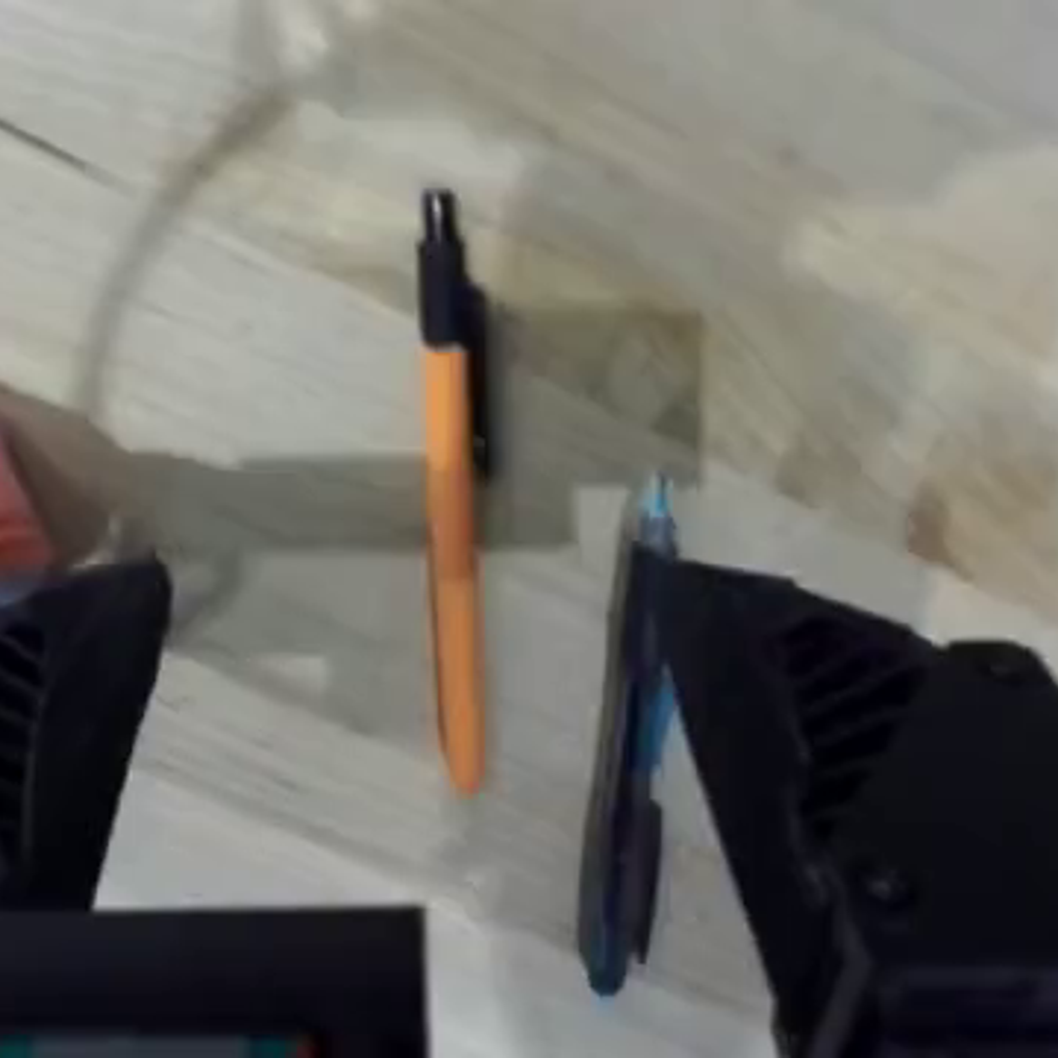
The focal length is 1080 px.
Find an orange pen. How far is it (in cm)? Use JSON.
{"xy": [445, 292], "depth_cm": 22.8}
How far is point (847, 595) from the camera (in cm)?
25.4
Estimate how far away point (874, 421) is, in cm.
24.1
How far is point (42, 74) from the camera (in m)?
0.23
